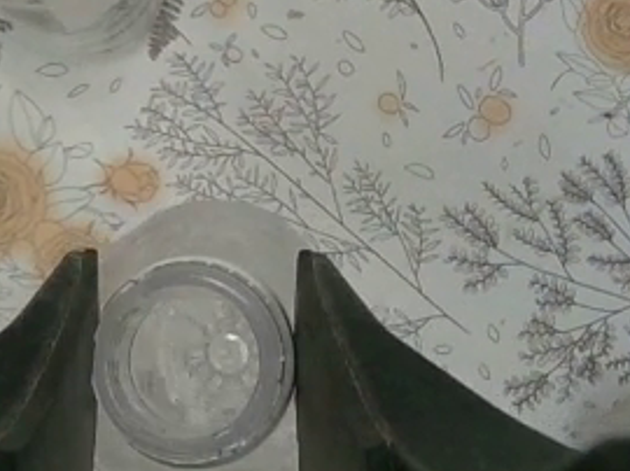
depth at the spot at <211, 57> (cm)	36
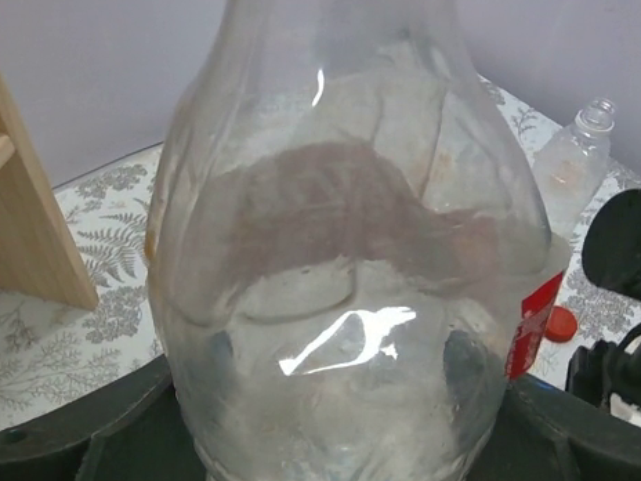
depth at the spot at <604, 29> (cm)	72
